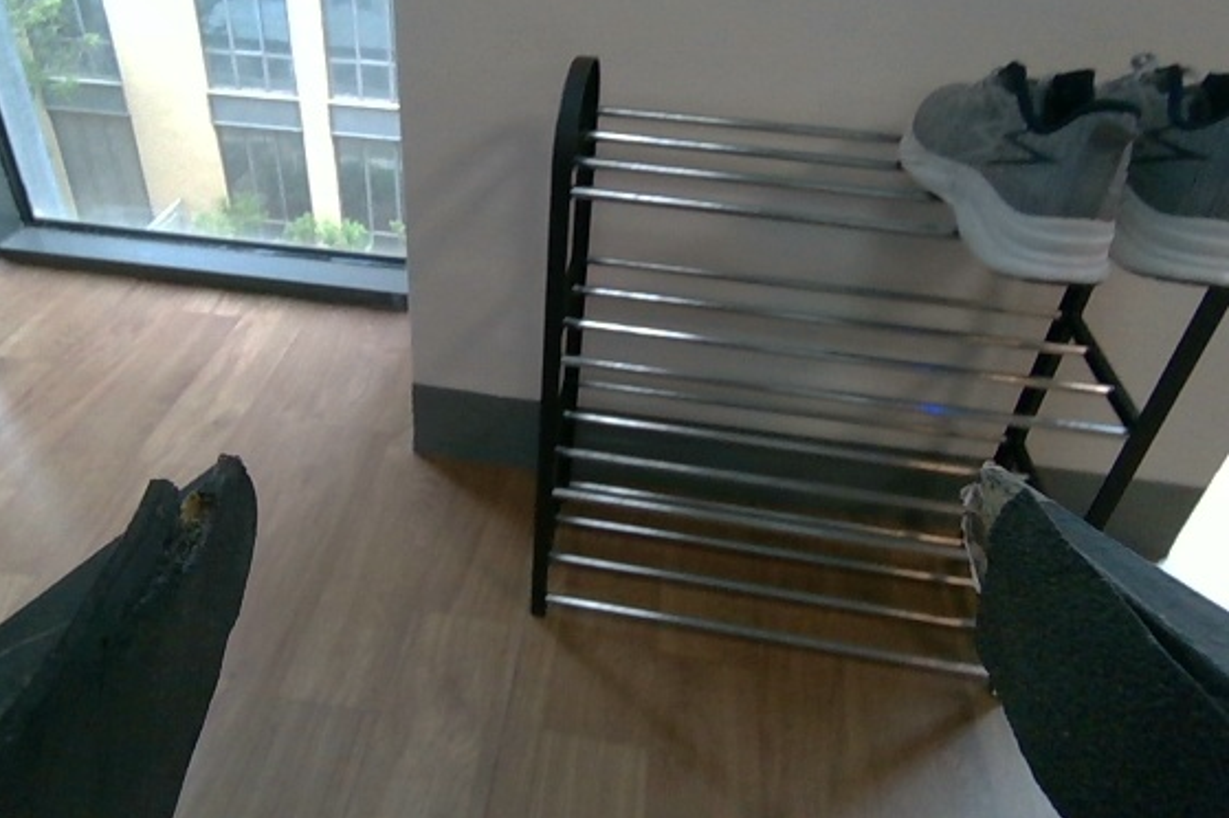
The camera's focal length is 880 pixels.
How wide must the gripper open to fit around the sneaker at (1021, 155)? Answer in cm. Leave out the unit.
13.5
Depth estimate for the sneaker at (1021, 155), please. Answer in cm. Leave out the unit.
52.5
